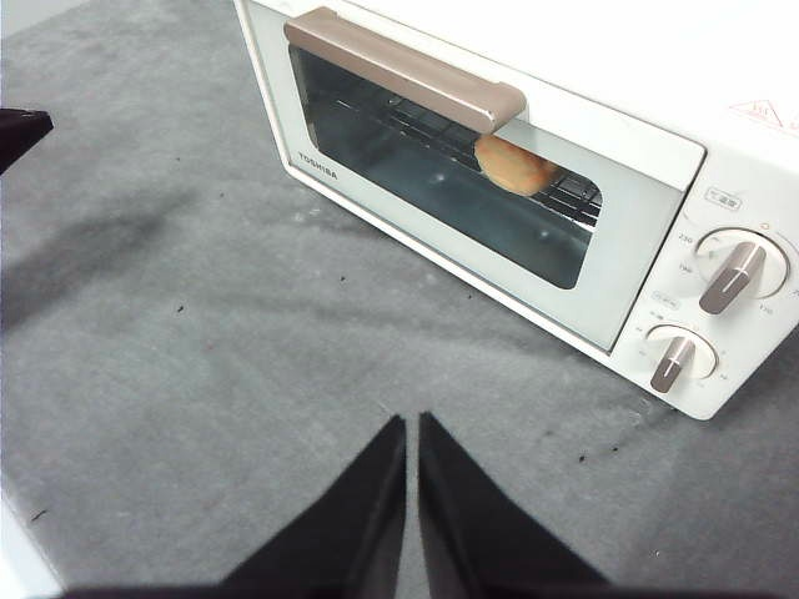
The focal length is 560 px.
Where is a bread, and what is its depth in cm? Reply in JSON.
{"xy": [514, 166], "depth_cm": 32.4}
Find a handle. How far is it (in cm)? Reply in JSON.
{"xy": [406, 71], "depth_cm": 26.5}
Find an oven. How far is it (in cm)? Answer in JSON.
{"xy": [649, 268], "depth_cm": 27.8}
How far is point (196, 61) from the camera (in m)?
0.615
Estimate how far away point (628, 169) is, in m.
0.248
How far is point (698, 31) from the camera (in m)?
0.252
